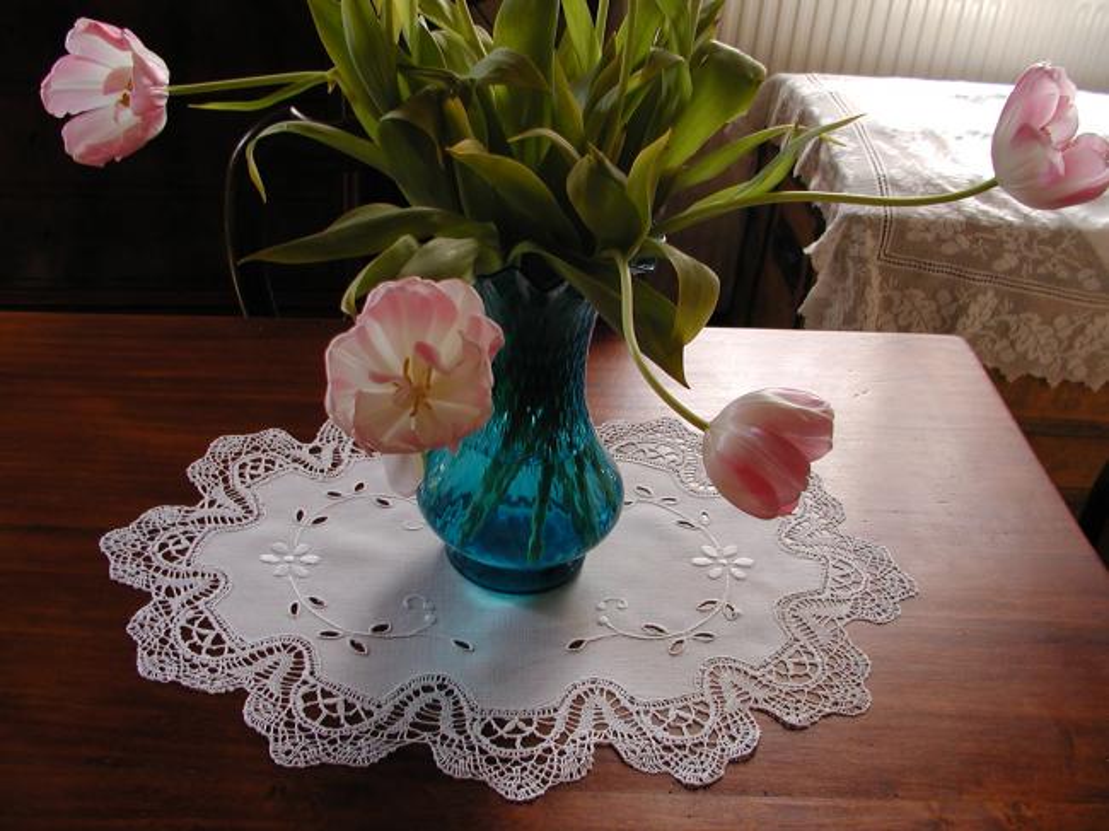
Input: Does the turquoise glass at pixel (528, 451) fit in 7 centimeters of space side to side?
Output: No
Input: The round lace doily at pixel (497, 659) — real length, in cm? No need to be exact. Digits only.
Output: 47
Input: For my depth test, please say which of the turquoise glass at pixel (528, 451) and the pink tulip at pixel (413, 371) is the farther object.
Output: turquoise glass
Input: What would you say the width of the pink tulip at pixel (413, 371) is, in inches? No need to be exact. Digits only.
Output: 3
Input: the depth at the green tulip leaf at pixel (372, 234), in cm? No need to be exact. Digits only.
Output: 87
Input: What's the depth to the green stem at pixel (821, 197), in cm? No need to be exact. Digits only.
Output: 87
